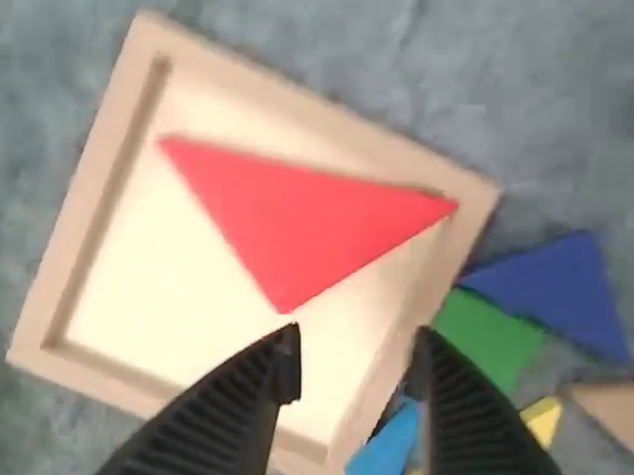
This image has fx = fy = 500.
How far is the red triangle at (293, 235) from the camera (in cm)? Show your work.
Actual size ~ 4.7 cm
Edges: (277, 310), (309, 168)
Size in the image = sqrt((309 - 277)**2 + (310 - 168)**2) = 146 px
Depth = focal length * actual size / size in the image = 500 * 4.7 / 146 = 16.1 cm
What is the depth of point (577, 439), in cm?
18.3
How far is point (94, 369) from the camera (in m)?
0.17
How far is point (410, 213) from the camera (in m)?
0.16
